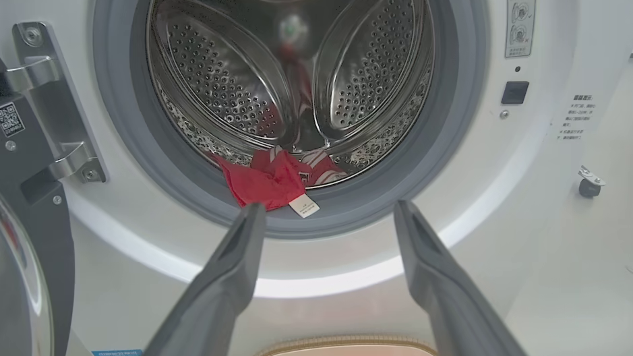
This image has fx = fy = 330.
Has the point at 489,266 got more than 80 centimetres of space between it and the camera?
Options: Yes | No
No

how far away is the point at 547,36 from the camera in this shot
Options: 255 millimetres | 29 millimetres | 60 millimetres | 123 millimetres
255 millimetres

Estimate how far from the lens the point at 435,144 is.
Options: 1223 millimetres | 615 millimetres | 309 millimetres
309 millimetres

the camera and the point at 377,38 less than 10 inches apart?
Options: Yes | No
No

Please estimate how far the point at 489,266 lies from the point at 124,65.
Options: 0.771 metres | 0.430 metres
0.430 metres

